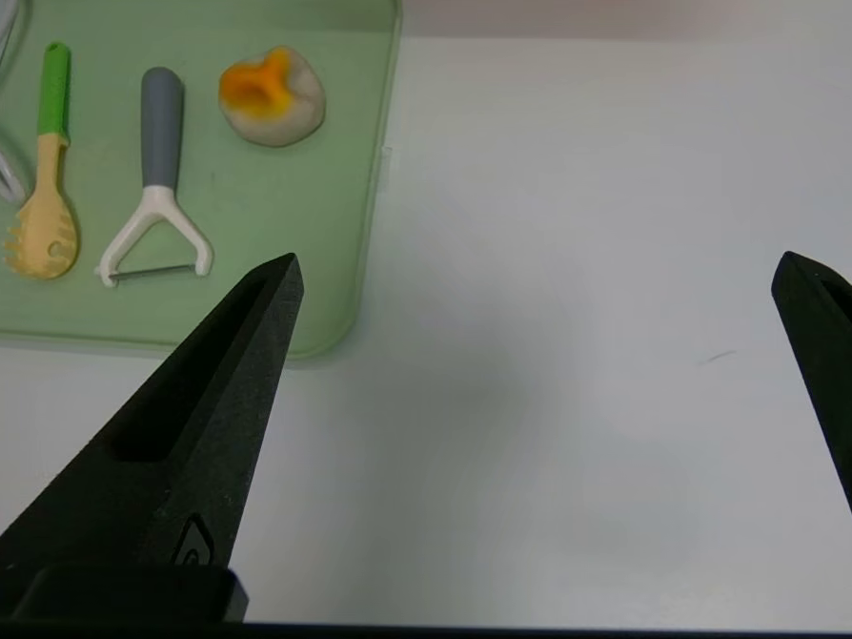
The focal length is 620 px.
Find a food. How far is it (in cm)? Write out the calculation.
Pixel: (272, 93)
Edges: (227, 118), (319, 81)
Apparent span = √((319 − 227)² + (118 − 81)²) = 99 px
Real span ≈ 5.9 cm
Depth = focal length × real span / apparent span = 620 × 5.9 / 99 = 36.9 cm
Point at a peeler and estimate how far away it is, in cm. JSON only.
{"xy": [157, 208], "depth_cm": 36.7}
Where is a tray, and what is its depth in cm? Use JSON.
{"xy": [275, 201], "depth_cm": 37.7}
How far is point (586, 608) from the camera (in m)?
0.30
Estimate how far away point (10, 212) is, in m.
0.39
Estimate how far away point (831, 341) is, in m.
0.10
